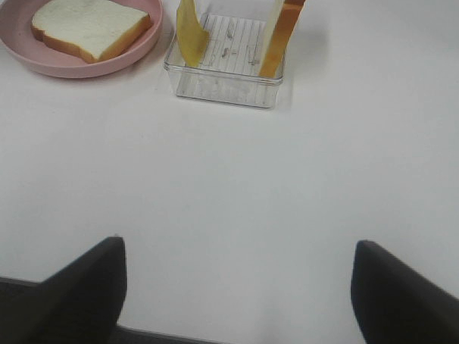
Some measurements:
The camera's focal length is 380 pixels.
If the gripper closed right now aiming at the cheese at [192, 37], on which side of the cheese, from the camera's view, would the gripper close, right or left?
right

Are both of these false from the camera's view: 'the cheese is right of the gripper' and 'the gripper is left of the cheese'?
yes

